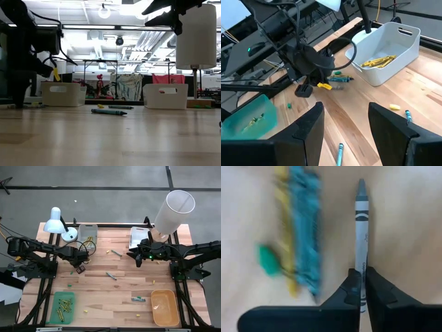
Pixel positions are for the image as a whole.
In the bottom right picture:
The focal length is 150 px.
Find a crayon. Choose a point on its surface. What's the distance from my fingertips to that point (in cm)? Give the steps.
Where the fingertips would meet: pixel (362, 276), depth ≈ 11.0 cm
Crayon: pixel (361, 226), depth ≈ 9.0 cm
Ahead = object depth - fingertip depth = 9.0 - 11.0 = -2.0 cm
Right of the fingertips ≈ -0.2 cm
Down from the fingertips ≈ -3.3 cm
Straight-line distance = √(ahead² + right² + down²) = √((-2.0)² + (-0.2)² + (-3.3)²) = 3.9 cm
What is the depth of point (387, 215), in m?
0.093
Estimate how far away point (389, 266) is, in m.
0.103
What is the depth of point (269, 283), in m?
0.112
